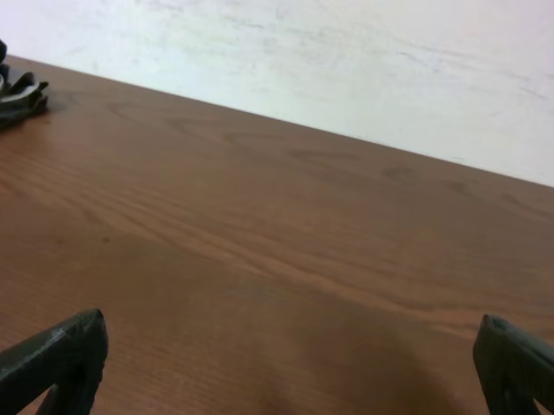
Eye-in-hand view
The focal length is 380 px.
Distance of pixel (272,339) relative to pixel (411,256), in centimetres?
around 18.0 cm
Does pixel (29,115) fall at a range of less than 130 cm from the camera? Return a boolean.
true
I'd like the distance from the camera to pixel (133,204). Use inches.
around 15.7 in
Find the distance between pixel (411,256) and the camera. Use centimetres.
around 38.2 cm
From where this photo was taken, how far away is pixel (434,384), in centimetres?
around 26.7 cm
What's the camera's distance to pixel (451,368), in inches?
around 11.0 in
